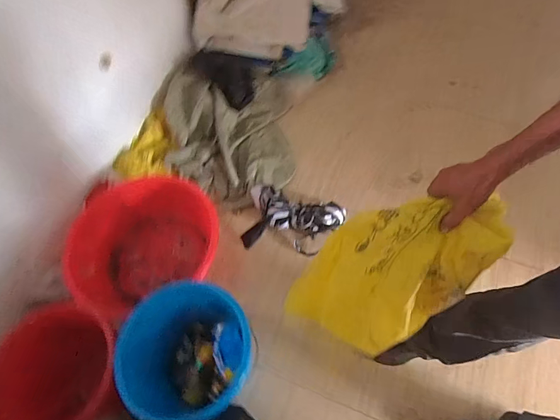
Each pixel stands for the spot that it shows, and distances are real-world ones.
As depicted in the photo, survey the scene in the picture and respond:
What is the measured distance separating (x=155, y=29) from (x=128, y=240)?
834 mm

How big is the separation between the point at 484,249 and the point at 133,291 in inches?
41.19

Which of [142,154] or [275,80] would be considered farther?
[275,80]

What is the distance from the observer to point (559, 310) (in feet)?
1.67

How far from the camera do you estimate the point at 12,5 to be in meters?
1.14

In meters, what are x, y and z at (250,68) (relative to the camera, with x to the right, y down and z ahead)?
(-0.120, -0.582, 1.471)

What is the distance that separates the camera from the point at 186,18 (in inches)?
58.21

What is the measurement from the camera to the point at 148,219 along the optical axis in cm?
129.9

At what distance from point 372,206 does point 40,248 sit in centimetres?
119.2

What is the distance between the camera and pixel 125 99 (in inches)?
56.95

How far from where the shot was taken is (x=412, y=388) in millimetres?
1004

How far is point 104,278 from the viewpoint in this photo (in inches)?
47.41

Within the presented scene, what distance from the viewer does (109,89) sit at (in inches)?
55.28

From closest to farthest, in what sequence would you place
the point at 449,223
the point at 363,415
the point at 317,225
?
the point at 449,223 → the point at 363,415 → the point at 317,225

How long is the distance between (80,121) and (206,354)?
3.197 feet

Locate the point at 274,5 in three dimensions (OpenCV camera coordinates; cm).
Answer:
(-1.8, -81.0, 141.4)

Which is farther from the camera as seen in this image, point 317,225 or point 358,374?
point 317,225

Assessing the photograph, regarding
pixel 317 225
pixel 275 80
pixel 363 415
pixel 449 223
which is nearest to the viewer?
pixel 449 223

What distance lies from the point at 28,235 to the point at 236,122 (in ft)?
2.77

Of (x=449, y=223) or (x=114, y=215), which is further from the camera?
(x=114, y=215)

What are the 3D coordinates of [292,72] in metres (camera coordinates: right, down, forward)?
(0.055, -0.584, 1.510)

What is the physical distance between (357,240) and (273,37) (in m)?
1.12

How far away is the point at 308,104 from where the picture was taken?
4.947ft
